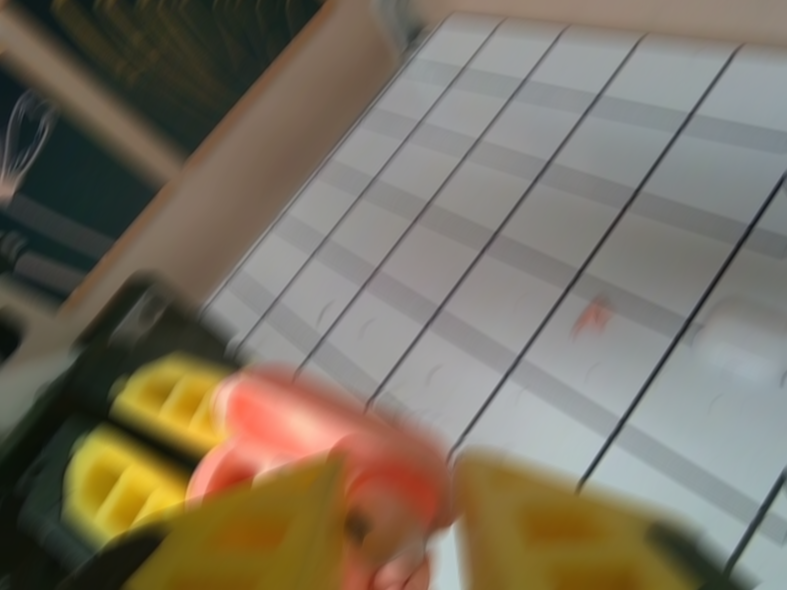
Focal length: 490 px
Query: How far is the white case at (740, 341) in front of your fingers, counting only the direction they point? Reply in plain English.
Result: Only counting the approach direction, the white case at (740, 341) is forward of the fingertip plane by 23.9 centimeters.
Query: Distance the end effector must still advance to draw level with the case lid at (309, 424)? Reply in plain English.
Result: Along the tool axis, the case lid at (309, 424) sits beyond the tool tip by 1.4 centimeters.
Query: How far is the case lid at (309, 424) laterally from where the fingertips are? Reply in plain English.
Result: To line the gripper up with the case lid at (309, 424), it needs to move 2.0 centimeters left.
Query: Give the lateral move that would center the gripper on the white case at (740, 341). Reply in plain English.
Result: For the fingers to line up with the white case at (740, 341), the hand should shift 25.5 centimeters right.
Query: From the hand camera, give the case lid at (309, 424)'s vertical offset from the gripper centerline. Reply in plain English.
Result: The TCP, moving up or down in the tool frame to center on the case lid at (309, 424), needs to go 0.1 centimeters up.
